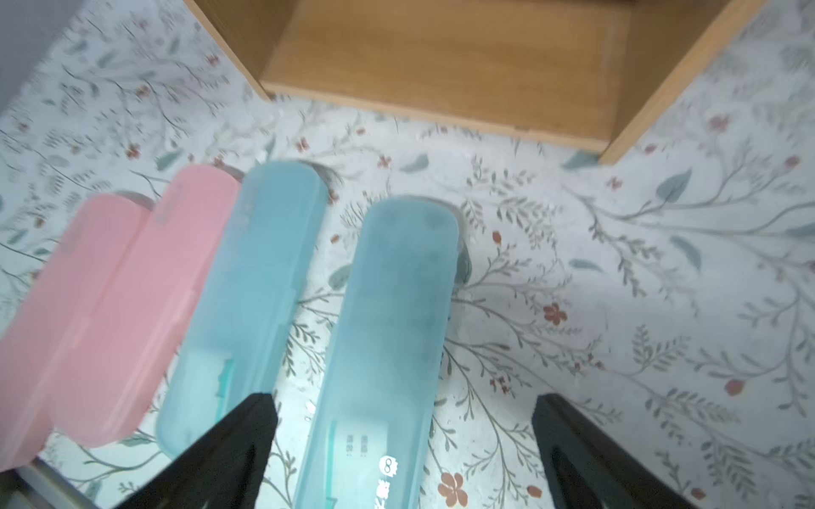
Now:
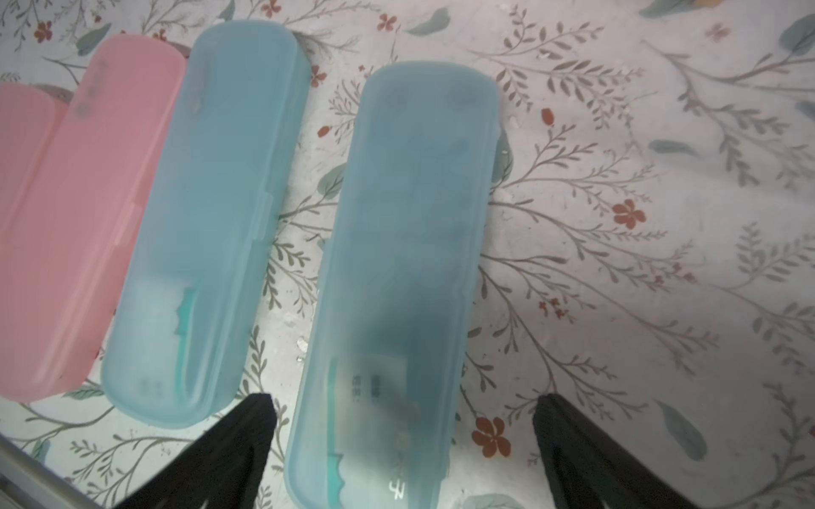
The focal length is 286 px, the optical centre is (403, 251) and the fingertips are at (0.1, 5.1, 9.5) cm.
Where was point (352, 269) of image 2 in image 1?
[351, 349]
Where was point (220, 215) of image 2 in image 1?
[256, 304]
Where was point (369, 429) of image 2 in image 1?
[358, 479]
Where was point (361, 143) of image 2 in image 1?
[363, 253]
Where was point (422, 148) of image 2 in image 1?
[405, 257]
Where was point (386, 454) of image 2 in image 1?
[369, 500]
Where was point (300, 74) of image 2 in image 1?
[320, 199]
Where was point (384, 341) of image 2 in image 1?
[372, 408]
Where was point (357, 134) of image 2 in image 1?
[360, 246]
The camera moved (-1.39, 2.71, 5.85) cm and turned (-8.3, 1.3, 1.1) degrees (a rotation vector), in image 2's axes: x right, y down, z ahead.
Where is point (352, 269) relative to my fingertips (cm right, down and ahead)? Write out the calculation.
In image 1: (351, 349)
Lens distortion: small, but non-square pixels can throw off triangulation
Depth by eye ≈ 15.0 cm
Right of the camera = (x − centre x) × depth / focal length = (352 − 403) × 15.0 / 286 = -2.7 cm
Down from the camera = (y − centre y) × depth / focal length = (269 − 251) × 15.0 / 286 = 0.9 cm
From the fingertips = (right, down, depth) − fingertips = (-2.7, 0.9, 15.0) − (0.1, 5.1, 9.5) = (-2.8, -4.2, 5.5) cm
Is that point where the fingertips would close? no
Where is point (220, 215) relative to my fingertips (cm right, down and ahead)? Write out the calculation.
In image 1: (256, 304)
Lens distortion: small, but non-square pixels can throw off triangulation
Depth by eye ≈ 16.1 cm
Right of the camera ≈ -10.4 cm
Down from the camera ≈ -1.9 cm
From the fingertips = (right, down, depth) − fingertips = (-10.4, -1.9, 16.1) − (0.1, 5.1, 9.5) = (-10.5, -7.0, 6.6) cm
Is that point where the fingertips would close? no
